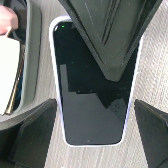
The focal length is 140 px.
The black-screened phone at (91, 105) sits 0.8 cm from the gripper's fingertips.
